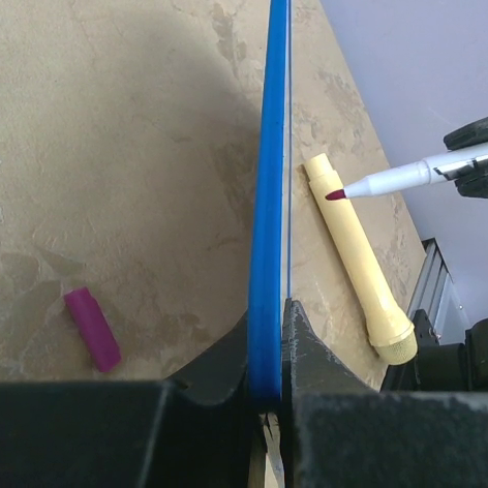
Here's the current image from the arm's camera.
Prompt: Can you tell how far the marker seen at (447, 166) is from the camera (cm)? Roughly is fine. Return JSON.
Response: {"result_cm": 13}

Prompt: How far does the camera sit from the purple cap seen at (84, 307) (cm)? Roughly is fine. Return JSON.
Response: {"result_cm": 19}

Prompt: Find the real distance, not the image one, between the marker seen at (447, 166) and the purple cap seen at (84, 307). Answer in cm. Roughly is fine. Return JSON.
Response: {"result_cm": 17}

